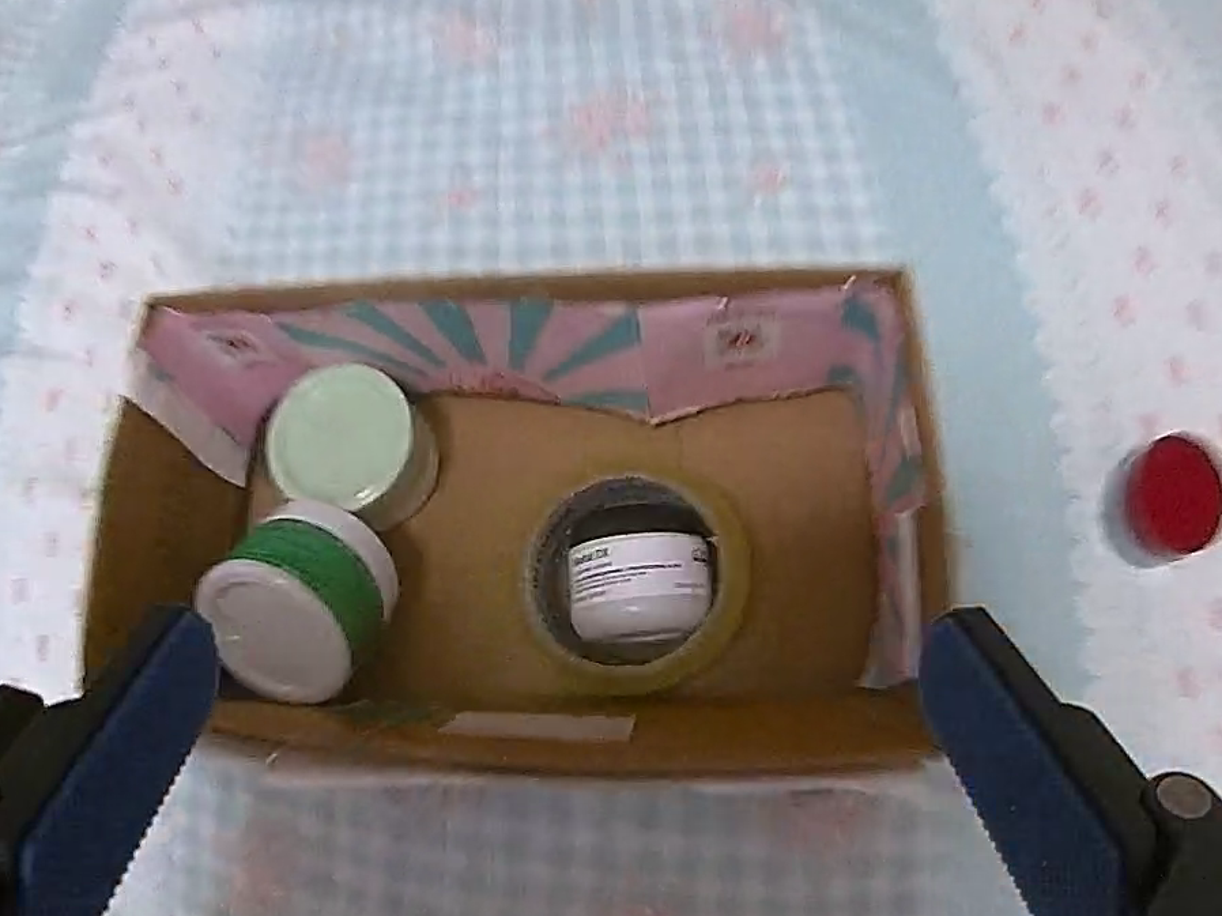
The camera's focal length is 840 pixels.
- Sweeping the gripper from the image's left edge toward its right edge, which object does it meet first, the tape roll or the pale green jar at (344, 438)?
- the pale green jar
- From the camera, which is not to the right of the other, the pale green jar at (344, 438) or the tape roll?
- the pale green jar
